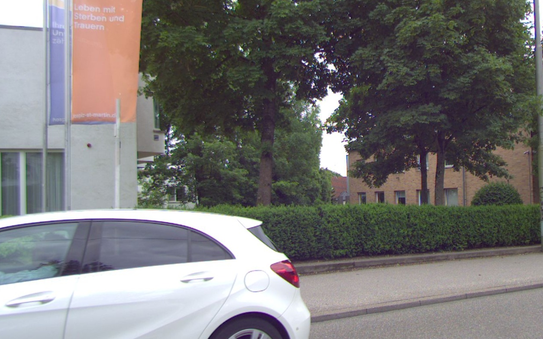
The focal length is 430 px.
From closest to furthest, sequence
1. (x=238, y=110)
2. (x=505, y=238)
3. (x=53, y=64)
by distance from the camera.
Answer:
(x=53, y=64) < (x=505, y=238) < (x=238, y=110)

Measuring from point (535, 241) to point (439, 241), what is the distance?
14.1 feet

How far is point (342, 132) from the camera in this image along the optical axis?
19577 mm

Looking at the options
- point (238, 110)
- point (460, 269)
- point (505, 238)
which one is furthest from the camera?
point (238, 110)

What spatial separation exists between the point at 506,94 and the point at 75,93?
11.1m

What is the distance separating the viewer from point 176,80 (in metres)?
14.1

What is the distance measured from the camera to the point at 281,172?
38.2 metres

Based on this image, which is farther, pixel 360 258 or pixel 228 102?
pixel 228 102

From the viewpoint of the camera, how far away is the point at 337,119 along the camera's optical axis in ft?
68.9

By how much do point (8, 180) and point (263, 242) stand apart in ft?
54.1

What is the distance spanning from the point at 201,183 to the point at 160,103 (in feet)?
44.5

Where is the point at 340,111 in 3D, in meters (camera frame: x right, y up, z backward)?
(3.29, 2.67, -20.12)

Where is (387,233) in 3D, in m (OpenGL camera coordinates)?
(2.87, -1.52, -10.19)

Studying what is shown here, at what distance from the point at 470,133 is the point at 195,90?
837cm

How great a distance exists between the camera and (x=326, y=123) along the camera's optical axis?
65.0ft

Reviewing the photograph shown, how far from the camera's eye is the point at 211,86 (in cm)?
1673

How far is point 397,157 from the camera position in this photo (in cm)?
1786

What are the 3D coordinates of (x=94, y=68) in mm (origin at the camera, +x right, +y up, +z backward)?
(-3516, 1954, -9301)

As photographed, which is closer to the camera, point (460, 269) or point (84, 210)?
point (460, 269)

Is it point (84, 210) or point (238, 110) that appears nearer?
point (84, 210)

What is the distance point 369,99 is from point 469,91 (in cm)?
315

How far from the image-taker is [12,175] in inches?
671

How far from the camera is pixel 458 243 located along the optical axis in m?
11.1
